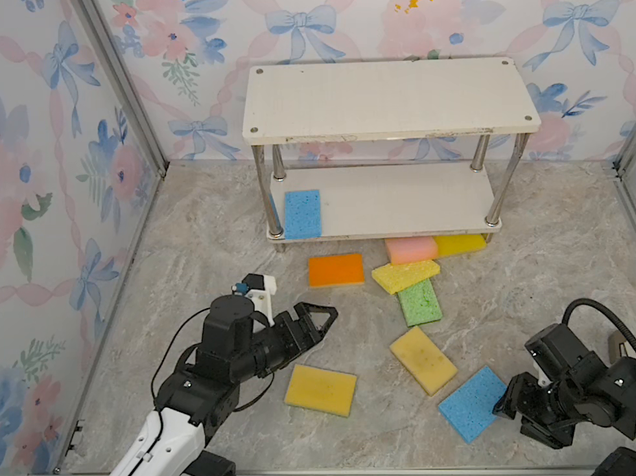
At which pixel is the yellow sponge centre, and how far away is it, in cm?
(422, 359), 89.3 cm
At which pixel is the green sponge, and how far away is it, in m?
(419, 303), 0.967 m
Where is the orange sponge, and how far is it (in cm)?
(329, 270), 102.9 cm
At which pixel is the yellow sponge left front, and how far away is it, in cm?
(332, 392), 85.6 cm
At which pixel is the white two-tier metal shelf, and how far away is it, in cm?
(297, 100), 85.1 cm
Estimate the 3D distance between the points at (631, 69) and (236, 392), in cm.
102.9
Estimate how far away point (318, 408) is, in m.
0.851
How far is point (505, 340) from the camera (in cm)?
93.7
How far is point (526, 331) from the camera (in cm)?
95.0
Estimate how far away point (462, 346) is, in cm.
92.9
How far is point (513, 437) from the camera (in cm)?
82.3
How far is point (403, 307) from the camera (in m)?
0.964
